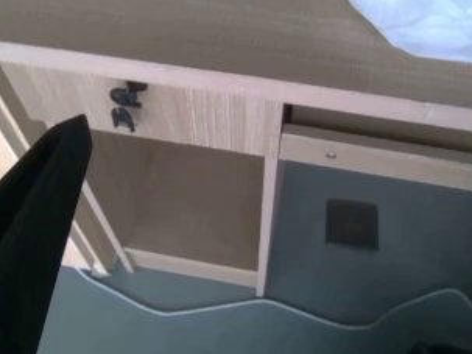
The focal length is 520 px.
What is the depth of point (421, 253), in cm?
112.4
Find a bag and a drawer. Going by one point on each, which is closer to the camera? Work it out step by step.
Bag: pixel (446, 17), depth ≈ 41.5 cm
Drawer: pixel (207, 119), depth ≈ 53.6 cm
Compare the depths: 41.5 < 53.6
Answer: bag
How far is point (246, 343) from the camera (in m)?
1.02
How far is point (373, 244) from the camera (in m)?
1.14
